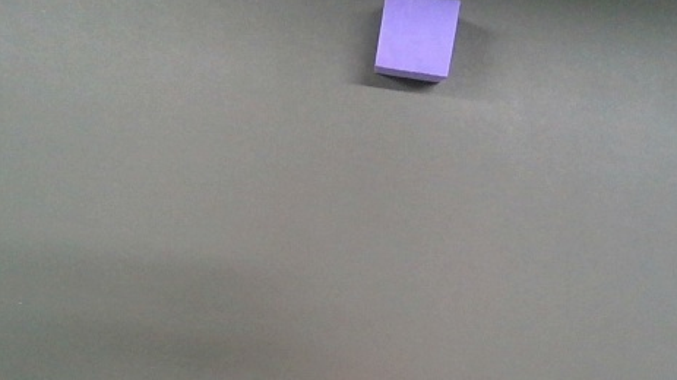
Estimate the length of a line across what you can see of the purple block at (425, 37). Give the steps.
True size ≈ 6.0 cm
Opposite edges: (381, 31), (453, 42)
Size in the image = √((453 - 381)² + (42 - 31)²) = 73 px
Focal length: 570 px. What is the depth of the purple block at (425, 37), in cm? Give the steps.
Depth = focal length · true size / size in the image = 570 · 6.0 / 73 = 46.8 cm
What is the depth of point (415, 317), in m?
0.580
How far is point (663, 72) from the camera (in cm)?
51.5
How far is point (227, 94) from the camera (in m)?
0.534
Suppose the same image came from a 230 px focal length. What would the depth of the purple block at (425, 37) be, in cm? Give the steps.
Depth = focal length · true size / size in the image = 230 · 6.0 / 73 = 18.9 cm
